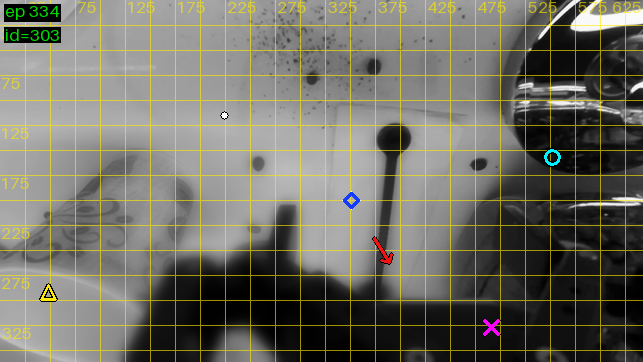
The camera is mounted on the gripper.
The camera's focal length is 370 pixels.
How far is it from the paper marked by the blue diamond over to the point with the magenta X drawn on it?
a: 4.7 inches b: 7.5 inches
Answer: b
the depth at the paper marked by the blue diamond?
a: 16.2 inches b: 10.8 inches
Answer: b
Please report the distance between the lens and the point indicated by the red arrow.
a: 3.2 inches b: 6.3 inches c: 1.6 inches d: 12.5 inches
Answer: d
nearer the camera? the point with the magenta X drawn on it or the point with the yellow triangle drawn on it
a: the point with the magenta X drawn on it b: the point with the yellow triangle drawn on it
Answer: a
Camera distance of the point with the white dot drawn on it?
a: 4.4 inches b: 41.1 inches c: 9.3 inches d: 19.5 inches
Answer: c
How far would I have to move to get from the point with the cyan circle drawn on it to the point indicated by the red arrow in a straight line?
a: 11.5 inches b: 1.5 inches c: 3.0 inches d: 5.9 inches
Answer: d
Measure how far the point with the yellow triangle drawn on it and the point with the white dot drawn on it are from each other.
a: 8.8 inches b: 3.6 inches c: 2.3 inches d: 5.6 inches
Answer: d
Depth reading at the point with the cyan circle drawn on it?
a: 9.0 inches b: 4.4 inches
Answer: a
